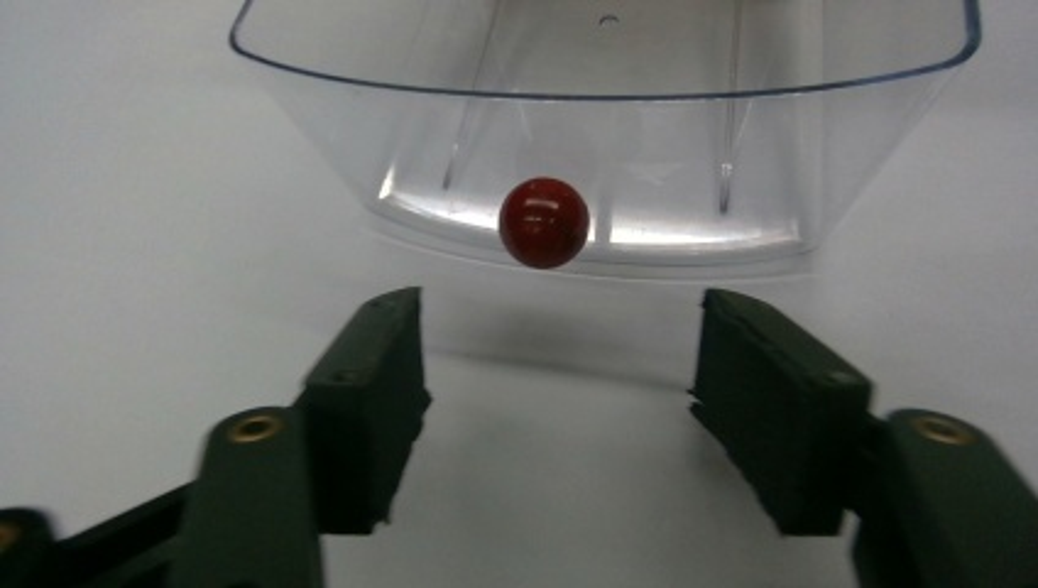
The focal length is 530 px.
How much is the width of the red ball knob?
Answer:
1.7 cm
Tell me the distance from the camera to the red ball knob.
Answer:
9.4 cm
